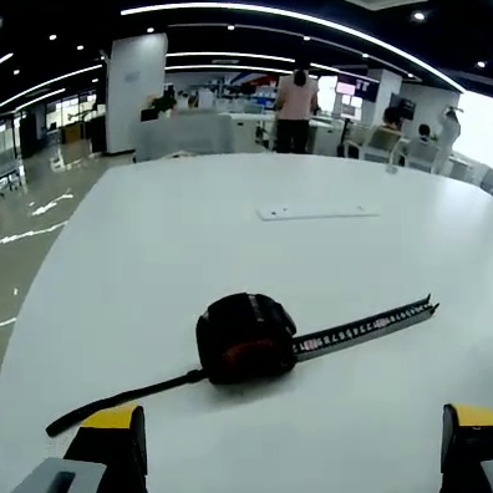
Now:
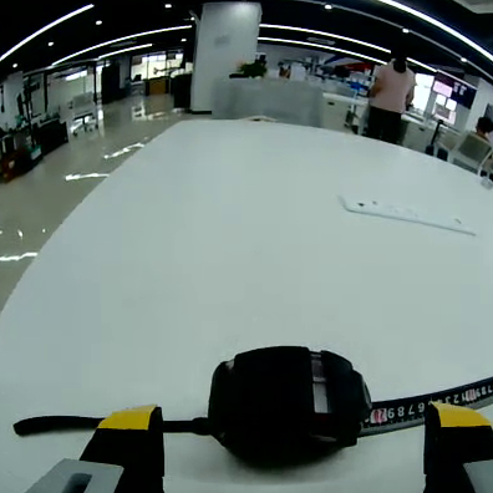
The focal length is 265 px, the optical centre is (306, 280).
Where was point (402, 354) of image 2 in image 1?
[320, 306]
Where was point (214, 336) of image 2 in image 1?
[185, 321]
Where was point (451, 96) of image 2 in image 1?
[355, 94]
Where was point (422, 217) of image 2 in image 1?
[327, 211]
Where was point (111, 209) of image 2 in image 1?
[77, 253]
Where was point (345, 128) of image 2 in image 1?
[256, 146]
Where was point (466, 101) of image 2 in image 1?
[370, 95]
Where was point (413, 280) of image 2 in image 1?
[322, 258]
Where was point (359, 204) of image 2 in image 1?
[272, 213]
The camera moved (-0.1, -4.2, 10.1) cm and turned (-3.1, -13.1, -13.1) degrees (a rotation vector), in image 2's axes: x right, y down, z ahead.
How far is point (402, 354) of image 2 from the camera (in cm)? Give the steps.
In image 1: (320, 306)
Lens distortion: too large to triangulate
Depth ≈ 23.1 cm
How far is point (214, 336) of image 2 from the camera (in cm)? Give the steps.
In image 1: (185, 321)
Lens distortion: too large to triangulate
Depth ≈ 21.1 cm
